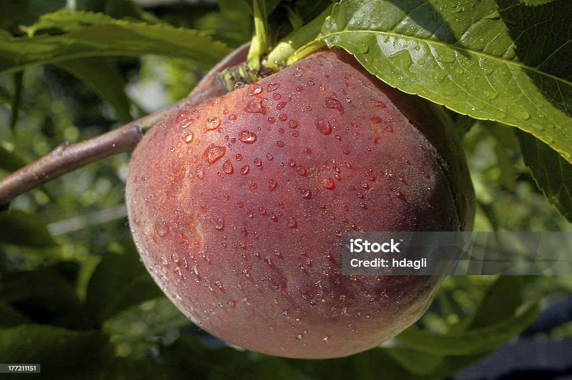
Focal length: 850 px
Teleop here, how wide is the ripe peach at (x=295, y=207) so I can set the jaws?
0.070 m.
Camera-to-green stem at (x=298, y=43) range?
0.194 m.
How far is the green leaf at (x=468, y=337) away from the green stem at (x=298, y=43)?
0.107 m.
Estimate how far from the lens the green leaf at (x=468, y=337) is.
0.249 m.
